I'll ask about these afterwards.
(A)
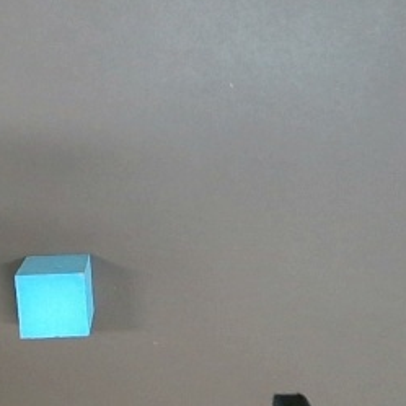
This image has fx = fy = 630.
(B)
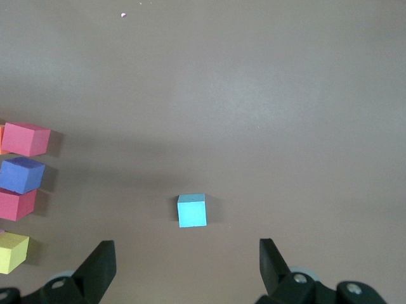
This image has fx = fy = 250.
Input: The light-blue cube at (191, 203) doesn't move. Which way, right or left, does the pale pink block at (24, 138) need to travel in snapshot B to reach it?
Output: right
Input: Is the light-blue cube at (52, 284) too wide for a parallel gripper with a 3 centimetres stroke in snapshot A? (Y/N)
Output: Y
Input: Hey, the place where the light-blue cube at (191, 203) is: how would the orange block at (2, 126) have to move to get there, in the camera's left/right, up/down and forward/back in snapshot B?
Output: right by 40 centimetres, down by 17 centimetres and forward by 3 centimetres
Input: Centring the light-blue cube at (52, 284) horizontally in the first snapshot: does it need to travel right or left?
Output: right
